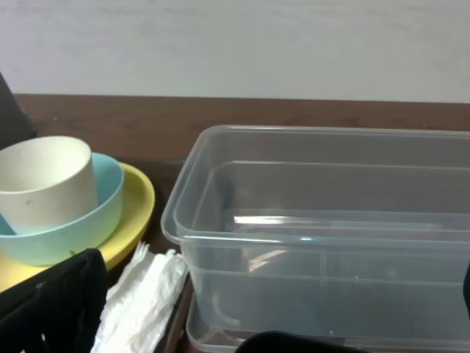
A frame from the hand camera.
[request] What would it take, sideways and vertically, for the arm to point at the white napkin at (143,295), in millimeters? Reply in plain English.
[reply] 97 millimeters to the left and 127 millimeters down to line up with the white napkin at (143,295).
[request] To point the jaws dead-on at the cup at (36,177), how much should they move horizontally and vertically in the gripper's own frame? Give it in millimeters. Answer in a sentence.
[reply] To center the cup at (36,177) on the tool axis, the gripper moves 222 millimeters to the left and 86 millimeters down.
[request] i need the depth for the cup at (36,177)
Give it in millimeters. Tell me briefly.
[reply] 324 millimeters or so.
